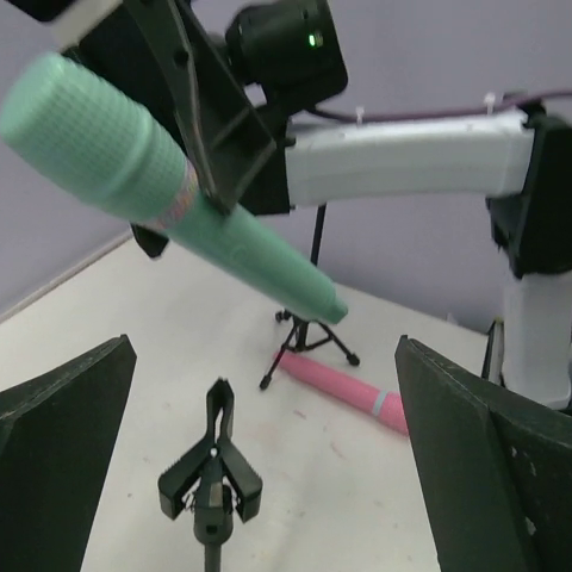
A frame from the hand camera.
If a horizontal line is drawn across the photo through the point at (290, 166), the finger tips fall below it.
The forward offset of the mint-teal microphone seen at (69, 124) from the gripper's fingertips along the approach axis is 6.0 centimeters.
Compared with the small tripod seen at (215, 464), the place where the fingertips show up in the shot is higher.
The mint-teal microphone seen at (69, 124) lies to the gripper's left.
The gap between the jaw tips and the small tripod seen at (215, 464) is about 11.9 centimeters.
